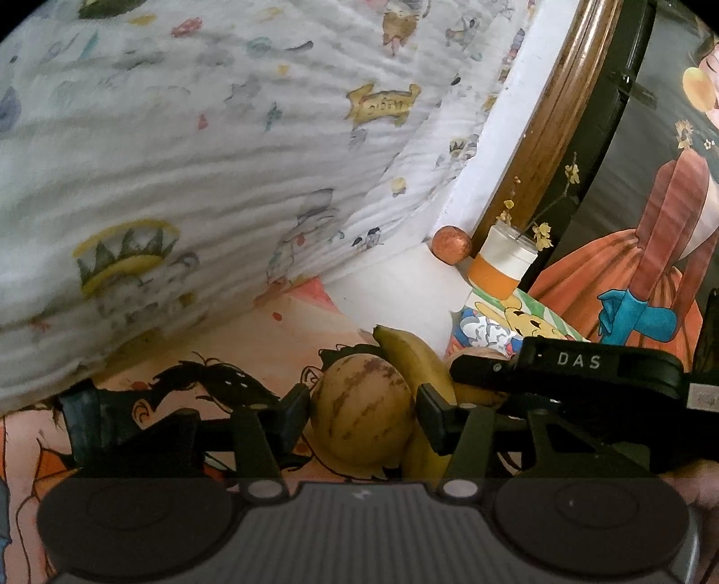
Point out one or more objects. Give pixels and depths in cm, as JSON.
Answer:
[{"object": "small reddish-brown apple-like fruit", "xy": [451, 244], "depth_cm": 49.6}, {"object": "curved yellow banana", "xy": [415, 359], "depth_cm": 21.0}, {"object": "striped melon", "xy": [361, 413], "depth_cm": 13.4}]

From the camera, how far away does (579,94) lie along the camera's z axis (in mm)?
383

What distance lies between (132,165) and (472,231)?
22.14 inches

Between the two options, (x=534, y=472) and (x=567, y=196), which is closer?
(x=534, y=472)

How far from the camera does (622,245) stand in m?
0.588

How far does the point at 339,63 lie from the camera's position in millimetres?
103

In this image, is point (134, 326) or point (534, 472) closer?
point (534, 472)

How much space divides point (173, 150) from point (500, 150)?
0.555 meters

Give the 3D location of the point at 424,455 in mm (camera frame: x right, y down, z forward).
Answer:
(29, 68, 145)

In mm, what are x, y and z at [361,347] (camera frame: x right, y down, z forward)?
(-1, 27, 248)

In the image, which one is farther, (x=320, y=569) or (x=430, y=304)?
(x=430, y=304)

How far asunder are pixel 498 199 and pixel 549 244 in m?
0.182

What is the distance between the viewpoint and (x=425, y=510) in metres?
0.053

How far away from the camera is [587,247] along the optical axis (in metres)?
0.634

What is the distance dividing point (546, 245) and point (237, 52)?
1.295 ft

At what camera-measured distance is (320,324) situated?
24.1 cm

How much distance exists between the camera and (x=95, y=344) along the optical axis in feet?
0.272

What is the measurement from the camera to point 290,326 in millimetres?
220
